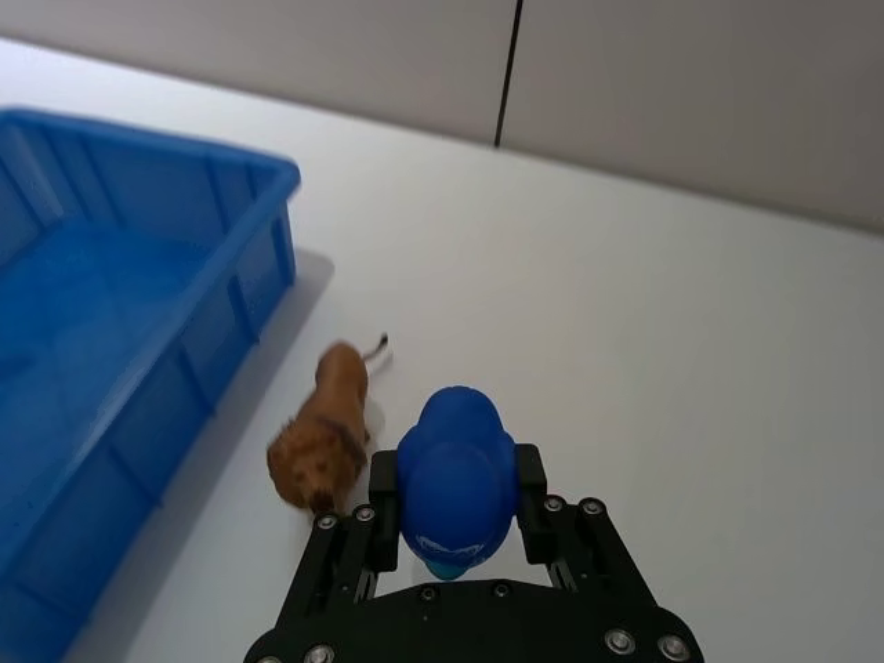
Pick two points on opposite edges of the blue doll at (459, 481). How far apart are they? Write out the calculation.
Real size: about 3.4 cm
Opposite edges: (400, 486), (517, 478)
Size in the image = sqrt((517 - 400)^2 + (486 - 478)^2) = 117 px
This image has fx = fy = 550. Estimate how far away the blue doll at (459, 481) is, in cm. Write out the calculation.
Depth = focal length * real size / size in the image = 550 * 3.4 / 117 = 16.0 cm
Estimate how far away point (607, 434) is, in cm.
27.2
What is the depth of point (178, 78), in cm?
48.5
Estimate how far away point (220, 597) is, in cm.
20.9
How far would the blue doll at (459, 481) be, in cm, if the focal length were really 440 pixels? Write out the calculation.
Depth = focal length * real size / size in the image = 440 * 3.4 / 117 = 12.8 cm
